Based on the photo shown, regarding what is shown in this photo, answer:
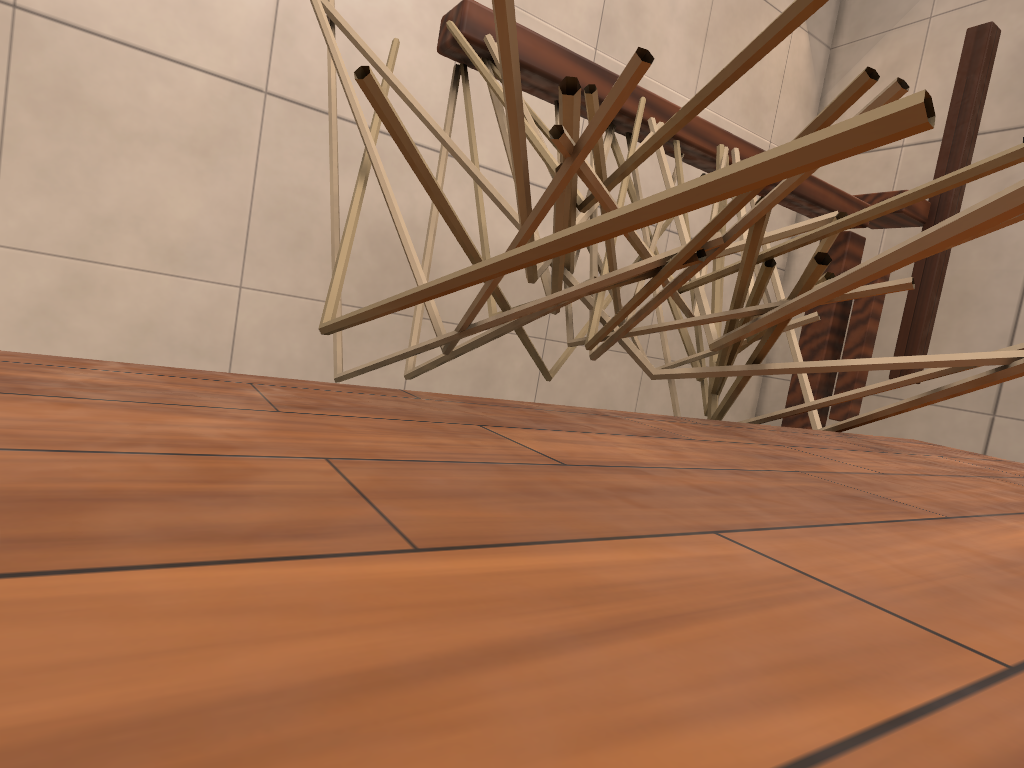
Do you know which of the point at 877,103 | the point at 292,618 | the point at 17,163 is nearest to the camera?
the point at 292,618

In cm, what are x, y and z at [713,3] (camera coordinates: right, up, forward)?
(61.6, 116.3, 181.9)

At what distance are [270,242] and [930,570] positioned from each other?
1300 millimetres

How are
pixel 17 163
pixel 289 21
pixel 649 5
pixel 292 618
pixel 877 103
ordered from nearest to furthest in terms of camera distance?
pixel 292 618
pixel 877 103
pixel 17 163
pixel 289 21
pixel 649 5

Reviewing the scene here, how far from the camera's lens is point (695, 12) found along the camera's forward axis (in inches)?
70.34

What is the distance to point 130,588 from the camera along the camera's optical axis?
0.112 m

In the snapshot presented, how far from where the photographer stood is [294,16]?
4.018ft

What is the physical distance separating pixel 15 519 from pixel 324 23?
0.748 m

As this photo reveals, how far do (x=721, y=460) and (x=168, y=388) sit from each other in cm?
33.4

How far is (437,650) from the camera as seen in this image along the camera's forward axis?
10.9 centimetres

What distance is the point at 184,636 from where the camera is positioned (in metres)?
0.100

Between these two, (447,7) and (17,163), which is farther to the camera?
(447,7)

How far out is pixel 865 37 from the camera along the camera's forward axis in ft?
6.706

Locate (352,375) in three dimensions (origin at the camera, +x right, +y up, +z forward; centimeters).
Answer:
(-16.6, 0.9, 61.8)

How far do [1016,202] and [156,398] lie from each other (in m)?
0.424

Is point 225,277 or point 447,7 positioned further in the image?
point 447,7

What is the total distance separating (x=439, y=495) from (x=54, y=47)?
1.295 metres

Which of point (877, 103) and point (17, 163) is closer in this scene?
point (877, 103)

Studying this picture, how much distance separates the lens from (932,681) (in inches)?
5.13

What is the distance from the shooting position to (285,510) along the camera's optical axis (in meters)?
0.167

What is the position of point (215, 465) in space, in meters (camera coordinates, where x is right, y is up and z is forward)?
(-0.098, -0.027, 0.197)

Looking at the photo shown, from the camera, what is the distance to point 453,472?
24.1 cm

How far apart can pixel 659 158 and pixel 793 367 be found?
50.0 centimetres
